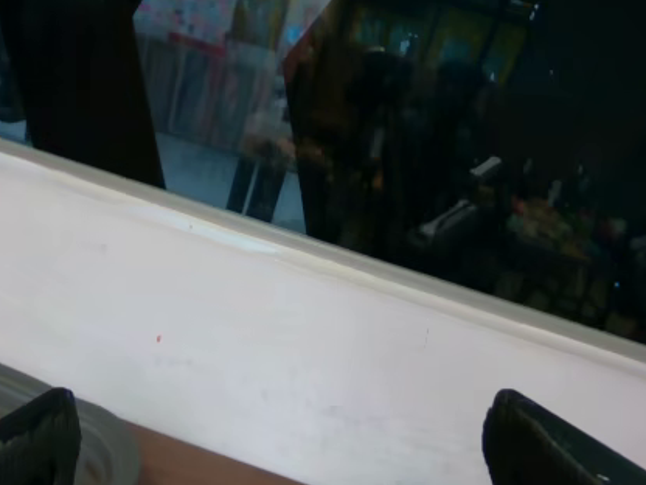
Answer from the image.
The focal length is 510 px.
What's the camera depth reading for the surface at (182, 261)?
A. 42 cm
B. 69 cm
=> B
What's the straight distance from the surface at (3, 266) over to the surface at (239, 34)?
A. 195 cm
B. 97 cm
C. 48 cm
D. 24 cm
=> C
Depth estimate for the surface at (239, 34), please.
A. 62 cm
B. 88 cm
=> A
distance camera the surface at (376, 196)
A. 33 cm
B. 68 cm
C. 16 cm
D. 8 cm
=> B
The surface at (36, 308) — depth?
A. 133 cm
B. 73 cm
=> B
